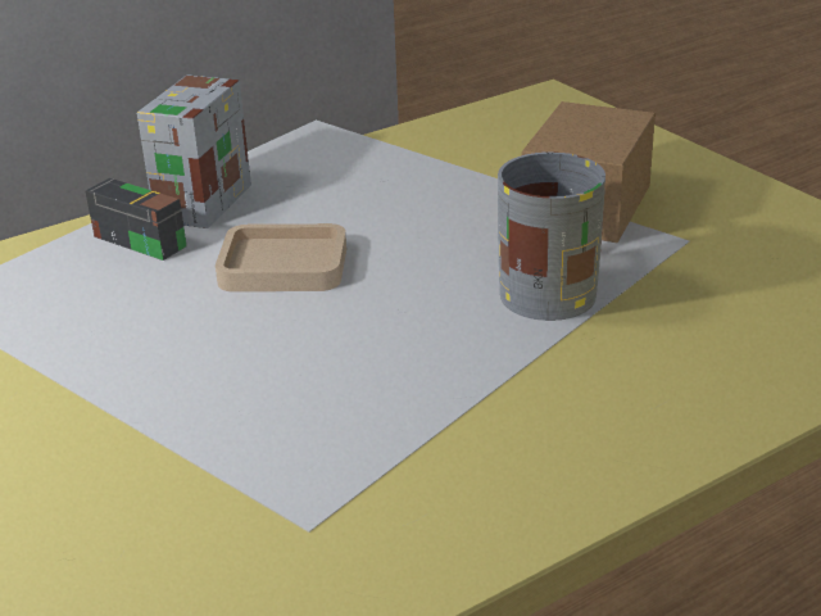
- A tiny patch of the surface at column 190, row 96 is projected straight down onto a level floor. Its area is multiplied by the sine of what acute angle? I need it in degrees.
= 90
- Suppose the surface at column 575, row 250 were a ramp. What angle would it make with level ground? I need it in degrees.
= 89
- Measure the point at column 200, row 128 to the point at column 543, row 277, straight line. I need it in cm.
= 31.3
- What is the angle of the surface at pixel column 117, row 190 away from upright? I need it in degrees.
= 90
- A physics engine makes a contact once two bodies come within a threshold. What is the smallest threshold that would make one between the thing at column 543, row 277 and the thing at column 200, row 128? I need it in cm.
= 25.9
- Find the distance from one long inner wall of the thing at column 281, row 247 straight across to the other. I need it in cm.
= 6.6
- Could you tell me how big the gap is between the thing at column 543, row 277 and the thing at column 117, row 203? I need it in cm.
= 26.1
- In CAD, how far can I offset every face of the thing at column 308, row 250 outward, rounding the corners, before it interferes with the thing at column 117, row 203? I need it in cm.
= 3.6
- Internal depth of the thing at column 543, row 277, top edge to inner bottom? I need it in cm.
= 9.1
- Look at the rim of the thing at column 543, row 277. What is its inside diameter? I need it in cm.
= 7.0
